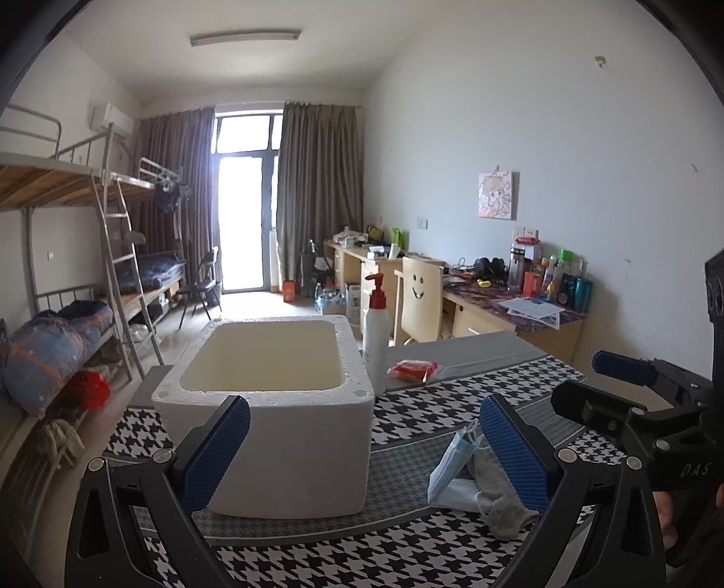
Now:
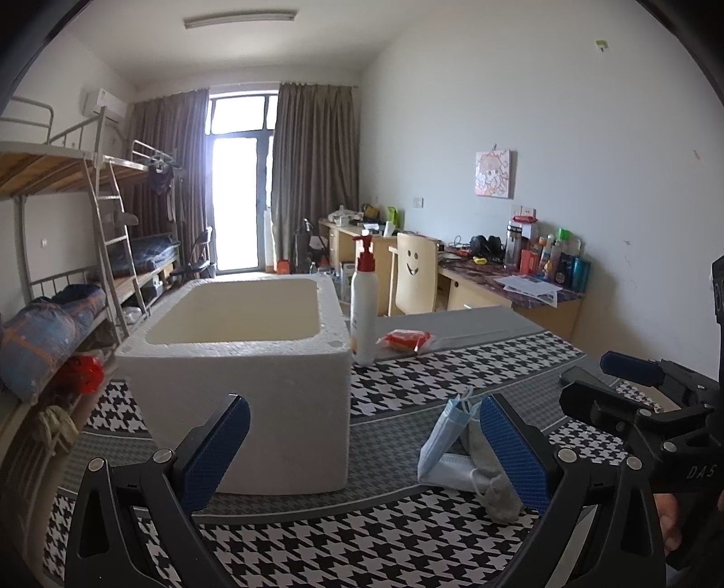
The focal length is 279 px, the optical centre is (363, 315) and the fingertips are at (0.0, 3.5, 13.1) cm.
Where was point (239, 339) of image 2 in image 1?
[272, 387]
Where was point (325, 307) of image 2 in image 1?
[346, 353]
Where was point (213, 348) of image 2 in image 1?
[251, 397]
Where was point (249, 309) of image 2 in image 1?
[268, 347]
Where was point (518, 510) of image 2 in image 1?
[518, 528]
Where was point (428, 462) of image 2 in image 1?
[437, 488]
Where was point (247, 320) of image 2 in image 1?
[267, 357]
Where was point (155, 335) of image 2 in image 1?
[188, 380]
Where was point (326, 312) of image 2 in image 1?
[348, 359]
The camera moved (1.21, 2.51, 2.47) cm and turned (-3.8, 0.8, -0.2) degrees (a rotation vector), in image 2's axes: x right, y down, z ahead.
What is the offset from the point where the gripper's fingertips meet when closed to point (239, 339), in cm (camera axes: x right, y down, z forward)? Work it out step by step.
In image 1: (272, 387)
Lens distortion: too large to triangulate
Depth by eye ≈ 30.2 cm
Right of the camera ≈ -14.5 cm
Down from the camera ≈ 2.8 cm
From the fingertips = (right, down, depth) - fingertips = (-14.5, 2.8, 30.2) - (0.0, 3.5, 13.1) = (-14.5, -0.7, 17.1) cm
Would closing now pinch that exact spot? no
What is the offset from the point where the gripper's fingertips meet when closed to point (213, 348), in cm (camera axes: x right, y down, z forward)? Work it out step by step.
In image 1: (251, 397)
Lens distortion: too large to triangulate
Depth by eye ≈ 15.7 cm
Right of the camera ≈ -9.5 cm
Down from the camera ≈ 2.1 cm
From the fingertips = (right, down, depth) - fingertips = (-9.5, 2.1, 15.7) - (0.0, 3.5, 13.1) = (-9.5, -1.4, 2.6) cm
Would closing now pinch that exact spot? no
